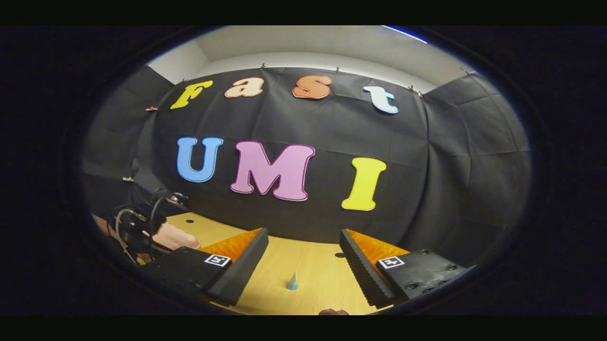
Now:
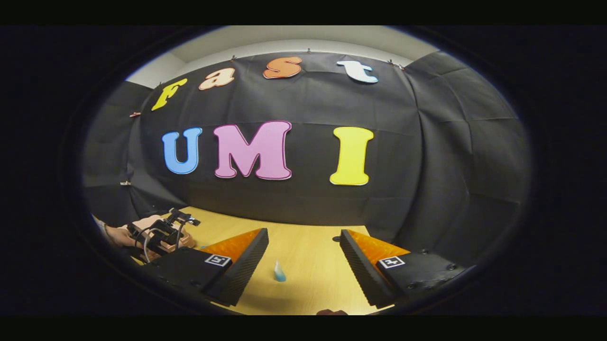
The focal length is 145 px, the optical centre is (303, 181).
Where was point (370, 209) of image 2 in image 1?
[371, 231]
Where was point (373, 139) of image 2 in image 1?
[385, 171]
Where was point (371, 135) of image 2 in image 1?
[384, 167]
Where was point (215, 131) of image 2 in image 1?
[237, 146]
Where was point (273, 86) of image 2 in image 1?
[301, 106]
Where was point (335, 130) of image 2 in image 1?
[354, 160]
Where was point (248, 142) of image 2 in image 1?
[271, 162]
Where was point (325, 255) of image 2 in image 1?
[329, 268]
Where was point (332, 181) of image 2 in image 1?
[343, 205]
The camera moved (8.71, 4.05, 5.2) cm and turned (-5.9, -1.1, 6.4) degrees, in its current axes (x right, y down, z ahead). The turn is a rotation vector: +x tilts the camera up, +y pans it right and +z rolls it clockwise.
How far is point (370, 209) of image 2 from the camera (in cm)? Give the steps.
In image 1: (371, 231)
Lens distortion: too large to triangulate
Depth by eye: about 61.8 cm
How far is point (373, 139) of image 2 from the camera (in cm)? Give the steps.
In image 1: (385, 171)
Lens distortion: too large to triangulate
Depth by eye: about 52.6 cm
